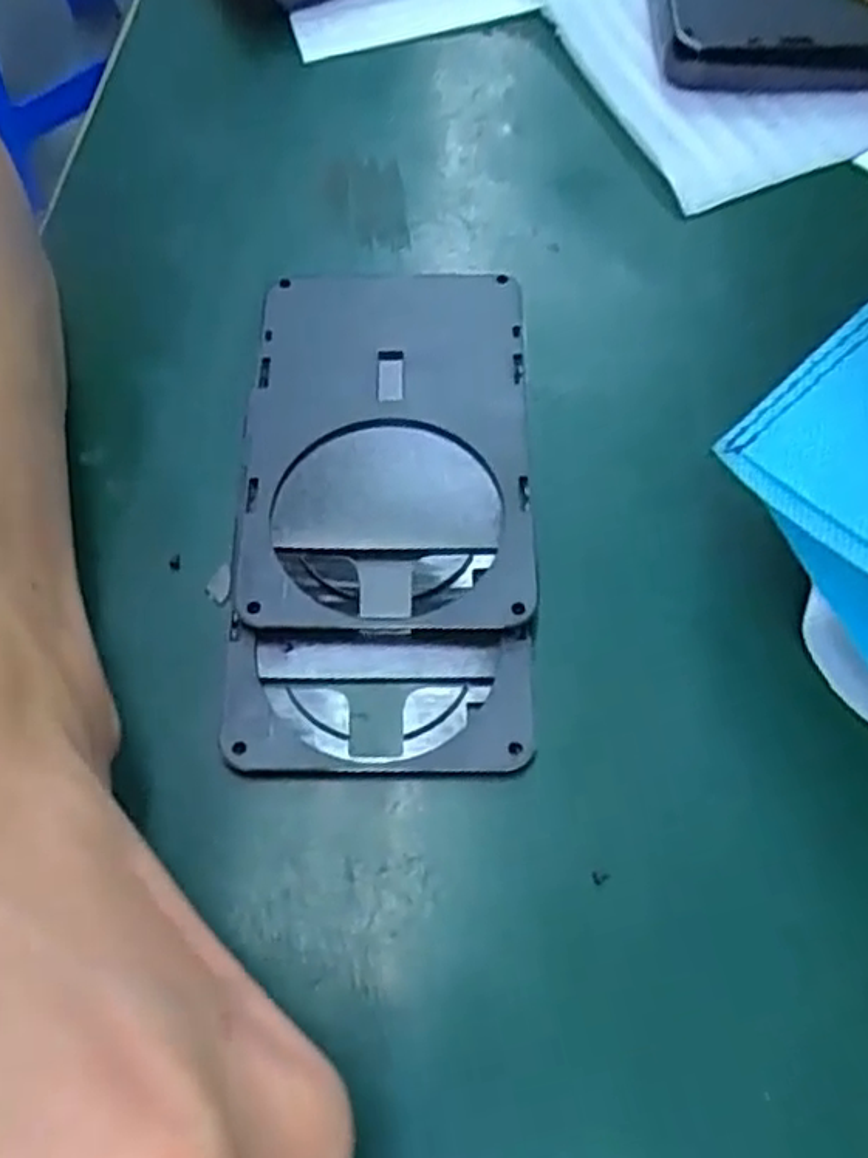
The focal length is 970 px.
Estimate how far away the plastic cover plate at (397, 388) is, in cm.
23.6
